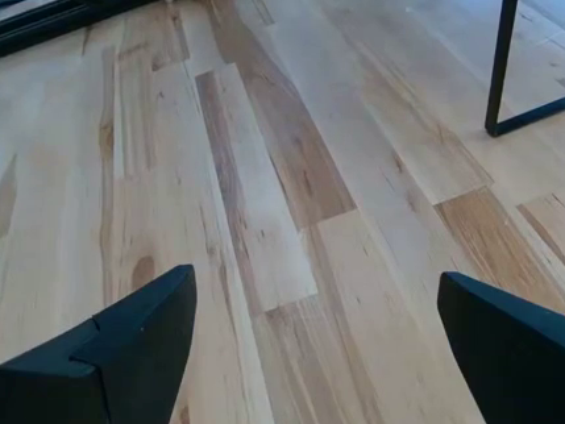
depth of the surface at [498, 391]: 83 millimetres
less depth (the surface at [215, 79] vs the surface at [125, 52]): the surface at [215, 79]
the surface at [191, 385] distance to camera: 239 millimetres
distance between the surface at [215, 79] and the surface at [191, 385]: 299 millimetres
